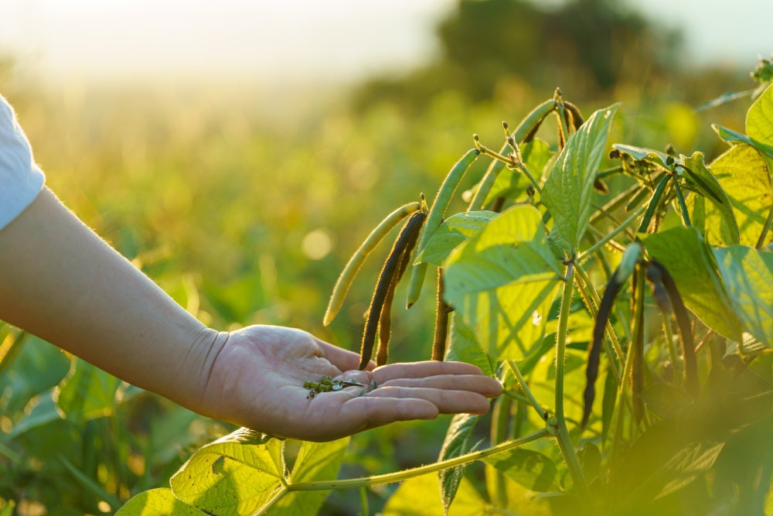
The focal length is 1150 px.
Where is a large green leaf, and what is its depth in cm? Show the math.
Position in the image: (504, 281)
Endpoints: (498, 357), (512, 207)
Size in pixels = √((512 - 498)² + (357 - 207)²) = 151 px
Real size ≈ 7.6 cm
Depth = focal length × real size / size in pixels = 1150 × 7.6 / 151 = 57.9 cm
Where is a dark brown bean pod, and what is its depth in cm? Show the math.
Position in the image: (387, 284)
Endpoints: (359, 367), (420, 210)
Size in pixels = √((420 - 359)² + (367 - 210)²) = 168 px
Real size ≈ 10.5 cm
Depth = focal length × real size / size in pixels = 1150 × 10.5 / 168 = 71.9 cm
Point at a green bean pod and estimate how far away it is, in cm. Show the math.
Position in the image: (437, 220)
Endpoints: (406, 306), (471, 148)
Size in pixels = √((471 - 406)² + (306 - 148)²) = 171 px
Real size ≈ 10.2 cm
Depth = focal length × real size / size in pixels = 1150 × 10.2 / 171 = 68.6 cm
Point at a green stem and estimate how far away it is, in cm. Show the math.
Position in the image: (419, 470)
Endpoints: (287, 489), (549, 433)
Size in pixels = √((549 - 287)² + (489 - 433)²) = 268 px
Real size ≈ 15.9 cm
Depth = focal length × real size / size in pixels = 1150 × 15.9 / 268 = 68.2 cm
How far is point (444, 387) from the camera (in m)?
0.694
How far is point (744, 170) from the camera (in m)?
0.720
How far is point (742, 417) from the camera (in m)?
0.645
